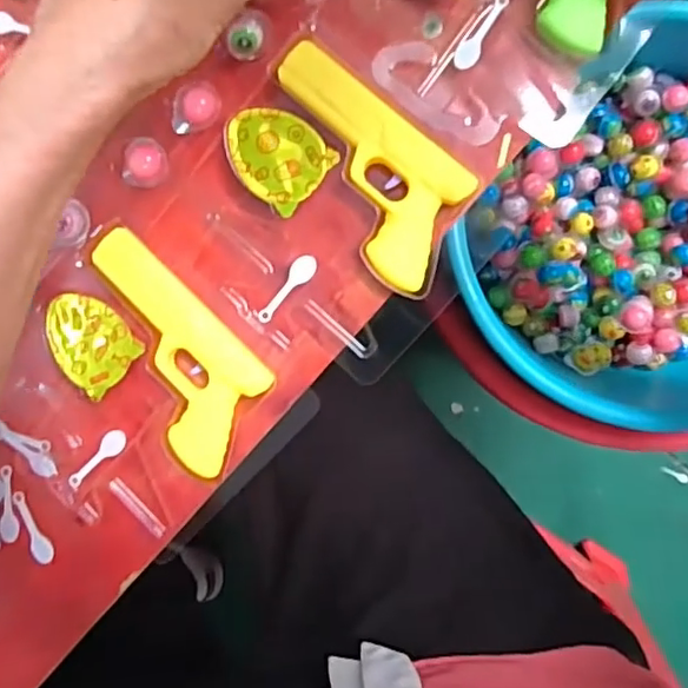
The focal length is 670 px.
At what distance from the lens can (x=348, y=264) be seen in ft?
1.065

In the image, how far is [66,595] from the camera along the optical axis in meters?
0.348

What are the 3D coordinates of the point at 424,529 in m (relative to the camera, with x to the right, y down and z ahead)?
(0.051, 0.120, 0.459)

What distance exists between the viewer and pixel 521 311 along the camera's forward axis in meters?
0.526

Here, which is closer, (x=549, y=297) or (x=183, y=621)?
(x=549, y=297)

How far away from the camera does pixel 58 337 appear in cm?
31.8

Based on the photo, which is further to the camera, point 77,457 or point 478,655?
point 478,655

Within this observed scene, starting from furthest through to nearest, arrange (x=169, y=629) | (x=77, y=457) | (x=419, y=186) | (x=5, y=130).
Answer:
(x=169, y=629) → (x=77, y=457) → (x=419, y=186) → (x=5, y=130)

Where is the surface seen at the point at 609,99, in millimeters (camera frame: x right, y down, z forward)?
(201, -188, 512)

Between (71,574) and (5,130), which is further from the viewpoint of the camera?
(71,574)

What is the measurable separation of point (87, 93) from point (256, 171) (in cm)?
11.3

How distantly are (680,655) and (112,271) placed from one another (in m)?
0.972

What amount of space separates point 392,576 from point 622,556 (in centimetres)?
68.4

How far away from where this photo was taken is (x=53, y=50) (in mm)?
200

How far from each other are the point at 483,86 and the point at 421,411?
0.250m

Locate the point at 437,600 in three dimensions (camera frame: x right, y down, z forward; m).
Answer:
(0.057, 0.160, 0.445)

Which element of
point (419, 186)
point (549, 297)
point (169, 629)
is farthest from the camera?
point (169, 629)

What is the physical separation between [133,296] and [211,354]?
0.047m

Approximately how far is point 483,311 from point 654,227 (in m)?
0.186

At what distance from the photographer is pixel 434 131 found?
311mm

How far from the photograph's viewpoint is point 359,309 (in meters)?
0.327

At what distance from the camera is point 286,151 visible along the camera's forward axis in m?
0.305

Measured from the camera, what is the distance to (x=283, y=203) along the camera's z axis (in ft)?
1.003
